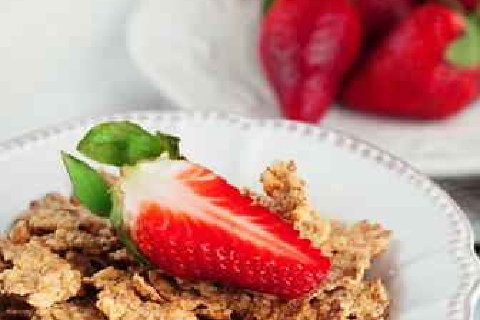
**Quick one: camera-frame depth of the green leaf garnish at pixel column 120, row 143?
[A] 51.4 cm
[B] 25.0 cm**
[A] 51.4 cm

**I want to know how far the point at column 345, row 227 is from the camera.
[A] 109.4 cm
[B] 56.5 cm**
[B] 56.5 cm

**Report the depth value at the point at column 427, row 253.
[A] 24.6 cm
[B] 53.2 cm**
[B] 53.2 cm

